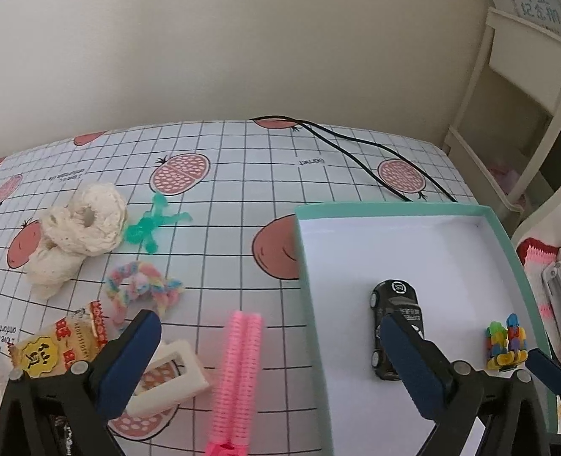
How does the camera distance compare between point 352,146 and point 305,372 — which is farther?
point 352,146

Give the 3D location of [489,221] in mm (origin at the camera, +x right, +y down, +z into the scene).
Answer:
(237, -10, 225)

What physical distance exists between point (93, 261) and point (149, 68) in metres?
0.327

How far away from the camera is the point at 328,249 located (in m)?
0.207

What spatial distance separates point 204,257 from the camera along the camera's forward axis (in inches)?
7.85

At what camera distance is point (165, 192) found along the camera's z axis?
0.792 ft

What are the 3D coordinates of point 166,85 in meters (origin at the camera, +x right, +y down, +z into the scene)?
(-0.186, -0.239, 0.356)

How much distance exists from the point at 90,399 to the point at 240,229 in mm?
180

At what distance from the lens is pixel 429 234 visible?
225mm

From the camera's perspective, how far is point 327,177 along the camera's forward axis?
0.274 metres

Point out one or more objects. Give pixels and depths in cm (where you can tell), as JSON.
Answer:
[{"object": "pink hair roller clip", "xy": [237, 374], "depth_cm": 12.7}, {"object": "shallow box", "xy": [498, 235]}, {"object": "pastel rainbow fuzzy hair tie", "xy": [142, 286]}, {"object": "black cable", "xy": [359, 160]}, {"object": "tabletop", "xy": [227, 146], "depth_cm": 29.7}]

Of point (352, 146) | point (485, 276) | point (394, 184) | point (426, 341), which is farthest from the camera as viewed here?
point (352, 146)

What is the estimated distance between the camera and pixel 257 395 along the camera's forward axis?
13.9cm

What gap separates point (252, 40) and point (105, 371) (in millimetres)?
417

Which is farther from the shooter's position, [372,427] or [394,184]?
[394,184]

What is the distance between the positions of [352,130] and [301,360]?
30.5 cm

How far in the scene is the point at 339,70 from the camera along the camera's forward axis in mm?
357

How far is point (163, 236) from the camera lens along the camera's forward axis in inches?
8.21
